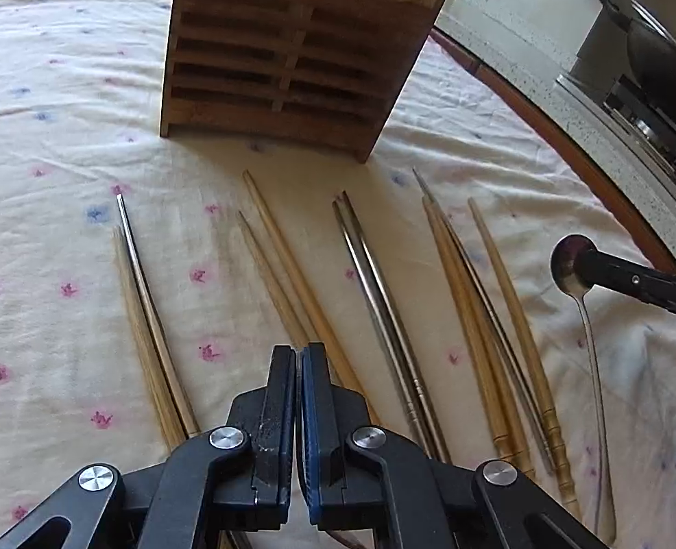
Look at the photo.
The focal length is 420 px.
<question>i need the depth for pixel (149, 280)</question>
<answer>16.8 cm.</answer>
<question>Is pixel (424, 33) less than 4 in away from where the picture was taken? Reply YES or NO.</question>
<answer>NO.</answer>
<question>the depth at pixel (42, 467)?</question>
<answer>10.6 cm.</answer>
